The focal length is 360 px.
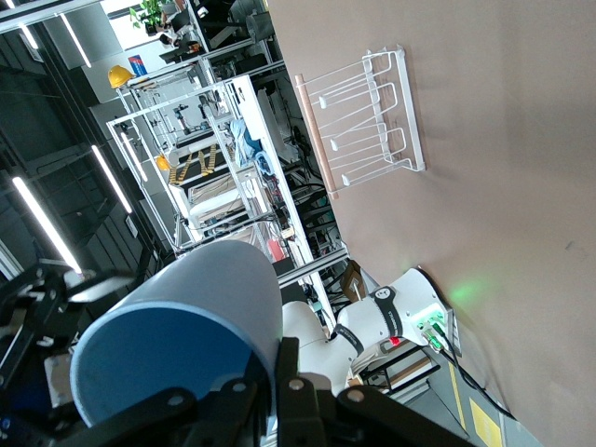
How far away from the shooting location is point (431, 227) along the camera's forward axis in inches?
31.14

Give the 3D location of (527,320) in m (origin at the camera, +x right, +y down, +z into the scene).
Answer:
(0.382, 0.161, 0.600)

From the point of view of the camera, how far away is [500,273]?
0.618 metres

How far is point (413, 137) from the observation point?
0.692m

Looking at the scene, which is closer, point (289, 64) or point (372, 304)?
point (372, 304)

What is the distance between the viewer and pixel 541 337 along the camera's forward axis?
0.581 m

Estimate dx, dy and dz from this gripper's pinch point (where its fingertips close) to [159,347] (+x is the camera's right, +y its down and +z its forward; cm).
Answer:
(-6.0, 0.2, 1.6)

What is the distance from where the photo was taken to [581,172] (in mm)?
402

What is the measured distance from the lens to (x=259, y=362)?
134 millimetres

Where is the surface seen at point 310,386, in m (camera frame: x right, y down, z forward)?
(0.003, 0.053, 0.116)

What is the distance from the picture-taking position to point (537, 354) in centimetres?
60.9

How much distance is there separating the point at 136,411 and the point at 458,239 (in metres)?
0.700

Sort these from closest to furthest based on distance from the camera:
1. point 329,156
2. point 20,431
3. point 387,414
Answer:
point 387,414 < point 20,431 < point 329,156

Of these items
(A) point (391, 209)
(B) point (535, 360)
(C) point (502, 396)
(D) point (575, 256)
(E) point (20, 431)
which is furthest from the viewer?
(A) point (391, 209)

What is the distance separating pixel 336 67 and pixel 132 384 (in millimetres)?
907

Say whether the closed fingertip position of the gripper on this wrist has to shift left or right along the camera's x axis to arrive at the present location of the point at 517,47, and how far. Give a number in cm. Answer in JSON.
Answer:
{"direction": "right", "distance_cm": 26.4}

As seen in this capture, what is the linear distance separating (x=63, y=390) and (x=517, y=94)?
0.561 meters

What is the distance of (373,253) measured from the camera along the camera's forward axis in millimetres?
1276

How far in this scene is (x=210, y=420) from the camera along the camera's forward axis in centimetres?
9.4

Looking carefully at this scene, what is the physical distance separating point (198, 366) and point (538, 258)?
516 mm

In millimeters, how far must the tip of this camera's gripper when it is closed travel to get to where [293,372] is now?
38

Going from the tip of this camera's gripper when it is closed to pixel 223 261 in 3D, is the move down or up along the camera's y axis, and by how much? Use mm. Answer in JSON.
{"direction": "up", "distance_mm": 43}

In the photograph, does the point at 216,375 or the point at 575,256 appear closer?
the point at 216,375

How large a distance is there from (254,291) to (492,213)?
53.6 centimetres

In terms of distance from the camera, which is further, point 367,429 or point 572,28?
point 572,28

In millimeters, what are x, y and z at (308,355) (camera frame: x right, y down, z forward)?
(19, 291, 804)

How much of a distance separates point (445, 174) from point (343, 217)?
817 mm
